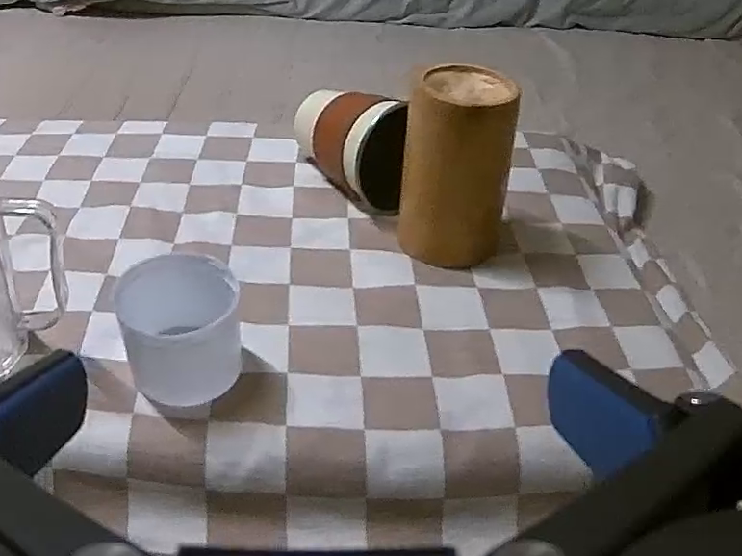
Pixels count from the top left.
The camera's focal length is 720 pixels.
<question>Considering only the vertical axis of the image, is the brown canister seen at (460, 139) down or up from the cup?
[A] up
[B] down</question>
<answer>[A] up</answer>
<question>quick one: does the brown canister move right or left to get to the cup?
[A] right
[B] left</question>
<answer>[B] left</answer>
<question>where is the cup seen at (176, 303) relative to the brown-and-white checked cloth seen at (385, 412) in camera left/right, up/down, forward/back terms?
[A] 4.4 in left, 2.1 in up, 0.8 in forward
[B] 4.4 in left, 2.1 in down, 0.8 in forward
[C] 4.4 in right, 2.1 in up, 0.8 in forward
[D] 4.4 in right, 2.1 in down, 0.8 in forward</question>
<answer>[A] 4.4 in left, 2.1 in up, 0.8 in forward</answer>
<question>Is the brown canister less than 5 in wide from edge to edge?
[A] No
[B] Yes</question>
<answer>[B] Yes</answer>
